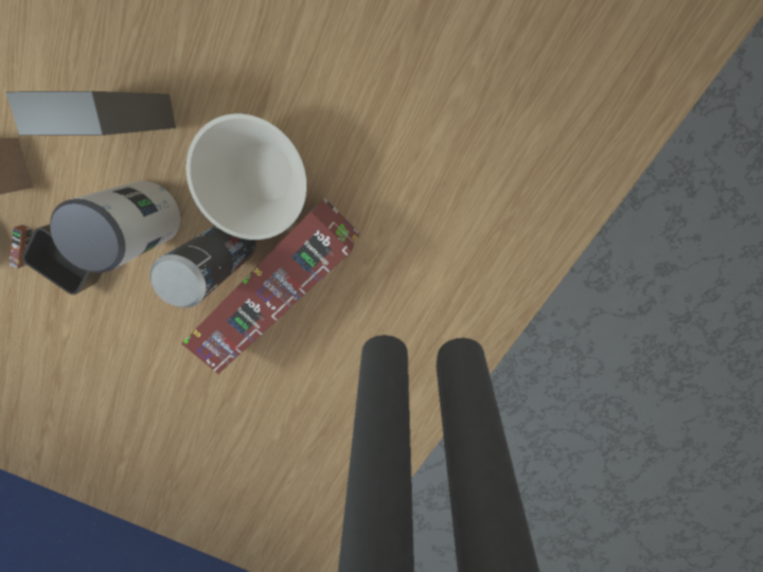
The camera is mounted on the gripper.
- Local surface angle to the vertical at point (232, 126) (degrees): 24
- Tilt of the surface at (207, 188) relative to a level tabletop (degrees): 65
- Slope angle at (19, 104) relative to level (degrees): 0
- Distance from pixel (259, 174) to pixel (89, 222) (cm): 17
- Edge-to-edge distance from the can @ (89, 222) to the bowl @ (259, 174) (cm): 5
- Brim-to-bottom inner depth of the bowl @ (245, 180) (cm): 6
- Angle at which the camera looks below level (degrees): 66
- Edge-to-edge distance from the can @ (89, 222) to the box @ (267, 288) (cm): 9
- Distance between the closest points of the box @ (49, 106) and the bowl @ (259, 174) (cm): 4
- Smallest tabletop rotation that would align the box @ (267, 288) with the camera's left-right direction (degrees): 44
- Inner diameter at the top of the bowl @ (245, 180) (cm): 11
